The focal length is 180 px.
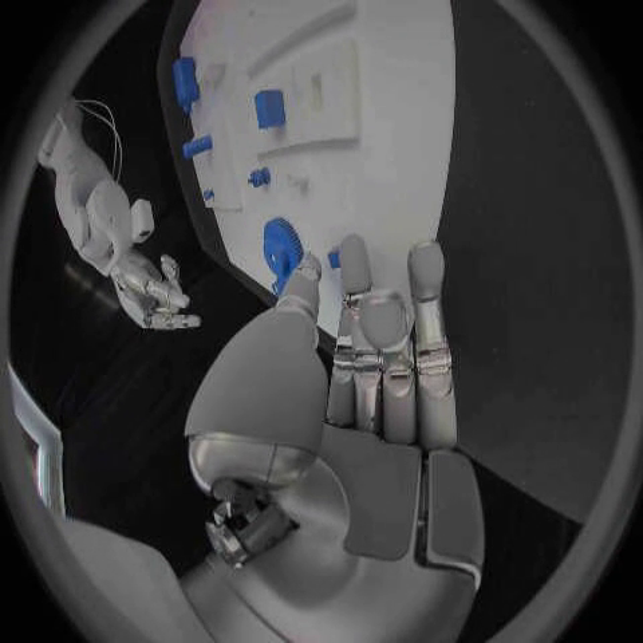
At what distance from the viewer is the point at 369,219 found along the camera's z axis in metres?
0.118

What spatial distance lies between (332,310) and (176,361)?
99.8 centimetres

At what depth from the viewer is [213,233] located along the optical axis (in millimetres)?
401

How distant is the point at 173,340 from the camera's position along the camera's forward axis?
33.71 inches

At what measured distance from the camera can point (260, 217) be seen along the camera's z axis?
0.204 m

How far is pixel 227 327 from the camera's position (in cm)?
88.7

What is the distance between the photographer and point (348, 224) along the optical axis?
0.131 m

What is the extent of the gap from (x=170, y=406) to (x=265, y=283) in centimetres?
77.4

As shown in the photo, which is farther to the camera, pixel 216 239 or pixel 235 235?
pixel 216 239

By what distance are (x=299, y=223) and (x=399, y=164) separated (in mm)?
104

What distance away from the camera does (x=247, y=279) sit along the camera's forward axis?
37.7cm

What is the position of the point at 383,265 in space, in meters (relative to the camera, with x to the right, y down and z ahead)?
(0.044, -0.033, 0.131)

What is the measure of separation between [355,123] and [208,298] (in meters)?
1.223

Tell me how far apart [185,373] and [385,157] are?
0.999 meters

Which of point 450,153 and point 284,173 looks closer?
point 450,153

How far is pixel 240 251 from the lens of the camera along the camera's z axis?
1.014 ft

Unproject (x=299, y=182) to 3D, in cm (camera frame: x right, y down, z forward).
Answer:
(-1.9, -8.5, 12.5)

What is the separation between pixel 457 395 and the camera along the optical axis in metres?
0.141

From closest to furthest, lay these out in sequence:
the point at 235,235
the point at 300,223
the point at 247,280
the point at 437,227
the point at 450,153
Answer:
the point at 450,153 → the point at 437,227 → the point at 300,223 → the point at 235,235 → the point at 247,280

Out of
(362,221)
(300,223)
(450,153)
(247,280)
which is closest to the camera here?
(450,153)

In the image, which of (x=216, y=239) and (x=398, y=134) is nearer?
(x=398, y=134)

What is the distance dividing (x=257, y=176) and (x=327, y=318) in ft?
0.474

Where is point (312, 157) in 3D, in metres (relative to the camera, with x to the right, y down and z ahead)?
(-0.009, -0.099, 0.117)
